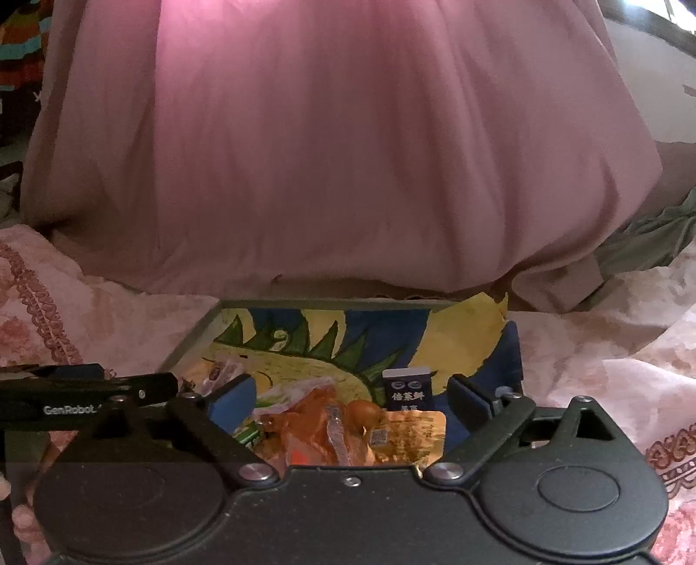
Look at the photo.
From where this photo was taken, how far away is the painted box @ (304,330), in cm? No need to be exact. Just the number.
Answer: 38
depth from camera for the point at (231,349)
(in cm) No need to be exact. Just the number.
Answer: 38
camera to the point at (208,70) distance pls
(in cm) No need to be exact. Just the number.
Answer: 43
